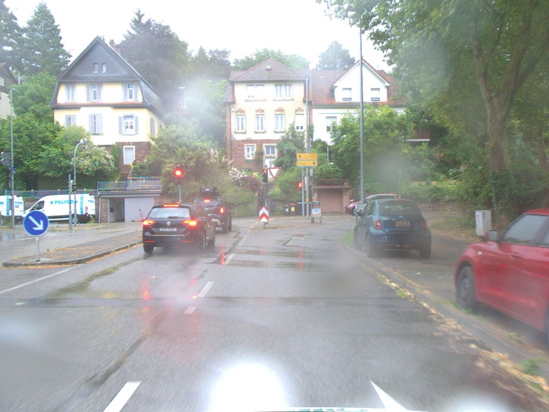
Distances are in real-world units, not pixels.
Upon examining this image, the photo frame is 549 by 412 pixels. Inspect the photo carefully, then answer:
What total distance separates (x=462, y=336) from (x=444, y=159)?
51461 mm

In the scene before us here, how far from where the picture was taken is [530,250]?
603 centimetres

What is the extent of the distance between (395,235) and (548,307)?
28.5 ft

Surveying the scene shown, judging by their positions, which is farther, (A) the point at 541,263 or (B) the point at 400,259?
(B) the point at 400,259

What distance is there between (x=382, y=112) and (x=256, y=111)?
44.7 ft

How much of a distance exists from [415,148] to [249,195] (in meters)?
17.9

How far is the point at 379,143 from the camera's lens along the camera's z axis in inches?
2047

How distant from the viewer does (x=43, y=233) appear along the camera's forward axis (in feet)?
45.1

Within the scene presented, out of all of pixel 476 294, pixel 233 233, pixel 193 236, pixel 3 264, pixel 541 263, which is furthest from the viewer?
pixel 233 233

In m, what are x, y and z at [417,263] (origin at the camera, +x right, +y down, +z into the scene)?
(3.43, 1.30, 13.12)

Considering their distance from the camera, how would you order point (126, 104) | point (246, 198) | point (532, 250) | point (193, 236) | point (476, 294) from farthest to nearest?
1. point (126, 104)
2. point (246, 198)
3. point (193, 236)
4. point (476, 294)
5. point (532, 250)

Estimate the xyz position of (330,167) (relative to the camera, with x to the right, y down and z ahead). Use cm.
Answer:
(538, -354, 5320)

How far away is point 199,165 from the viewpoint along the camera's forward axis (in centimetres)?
5397

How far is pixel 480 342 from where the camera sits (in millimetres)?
6289

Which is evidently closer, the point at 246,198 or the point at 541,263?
the point at 541,263

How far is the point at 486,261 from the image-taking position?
7.12m

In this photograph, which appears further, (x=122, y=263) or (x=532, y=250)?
(x=122, y=263)

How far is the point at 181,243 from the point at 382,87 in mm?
47733

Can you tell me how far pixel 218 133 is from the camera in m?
66.4

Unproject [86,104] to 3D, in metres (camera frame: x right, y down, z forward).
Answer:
(-19.78, -10.17, 59.10)

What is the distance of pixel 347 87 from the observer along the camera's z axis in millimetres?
59612

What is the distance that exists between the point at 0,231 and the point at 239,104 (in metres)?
47.4

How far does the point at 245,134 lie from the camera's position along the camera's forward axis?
59449mm
